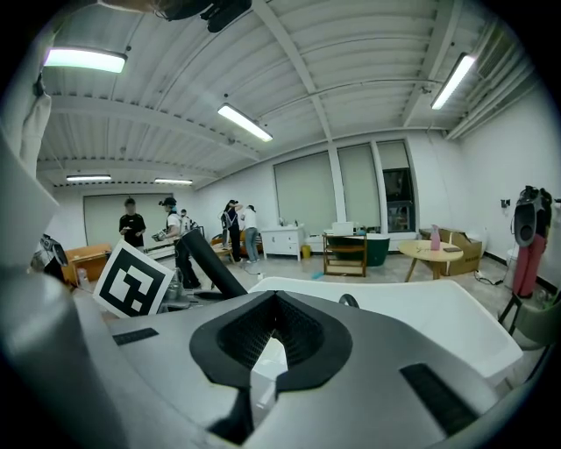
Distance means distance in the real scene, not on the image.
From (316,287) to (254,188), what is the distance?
340.7 centimetres

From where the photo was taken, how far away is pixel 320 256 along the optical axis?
2993 millimetres

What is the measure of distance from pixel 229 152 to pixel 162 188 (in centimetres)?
322.5

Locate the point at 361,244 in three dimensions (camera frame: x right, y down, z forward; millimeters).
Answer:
(1402, 317, 2036)

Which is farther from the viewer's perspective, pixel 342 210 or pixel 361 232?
pixel 342 210

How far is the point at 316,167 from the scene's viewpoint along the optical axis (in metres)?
3.06

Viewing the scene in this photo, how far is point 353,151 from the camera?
2.63 m

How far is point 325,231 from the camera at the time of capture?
251.8cm

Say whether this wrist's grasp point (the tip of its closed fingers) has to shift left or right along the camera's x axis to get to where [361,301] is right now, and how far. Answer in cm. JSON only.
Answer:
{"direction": "right", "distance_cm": 56.6}

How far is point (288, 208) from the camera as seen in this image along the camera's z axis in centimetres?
347.0

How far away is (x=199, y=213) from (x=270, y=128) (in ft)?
14.42

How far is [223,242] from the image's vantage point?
2.98m

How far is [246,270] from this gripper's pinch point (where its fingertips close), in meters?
2.72

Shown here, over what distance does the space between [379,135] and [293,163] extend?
221.8cm

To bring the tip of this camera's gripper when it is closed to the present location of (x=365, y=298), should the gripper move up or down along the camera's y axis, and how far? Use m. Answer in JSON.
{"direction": "down", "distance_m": 0.439}

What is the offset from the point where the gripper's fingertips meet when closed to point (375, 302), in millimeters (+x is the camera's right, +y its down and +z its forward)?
(652, 459, 594)

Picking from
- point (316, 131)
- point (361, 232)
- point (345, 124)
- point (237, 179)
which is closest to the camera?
point (361, 232)

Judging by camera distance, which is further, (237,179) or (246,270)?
(237,179)

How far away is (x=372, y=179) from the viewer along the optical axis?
2.54 metres

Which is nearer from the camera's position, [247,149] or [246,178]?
[247,149]

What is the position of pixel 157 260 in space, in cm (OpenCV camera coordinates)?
(-419.5, 118.5, 354.5)

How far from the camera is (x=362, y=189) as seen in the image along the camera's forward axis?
2.67 m

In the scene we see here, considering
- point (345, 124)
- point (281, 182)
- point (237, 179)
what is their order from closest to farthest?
point (345, 124), point (281, 182), point (237, 179)

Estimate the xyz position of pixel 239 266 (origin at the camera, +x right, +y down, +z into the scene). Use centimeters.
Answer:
(-88.6, 91.3, 285.2)

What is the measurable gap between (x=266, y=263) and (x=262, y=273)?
493 millimetres

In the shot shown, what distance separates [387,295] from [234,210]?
3.06 m

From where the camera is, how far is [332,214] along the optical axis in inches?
119.32
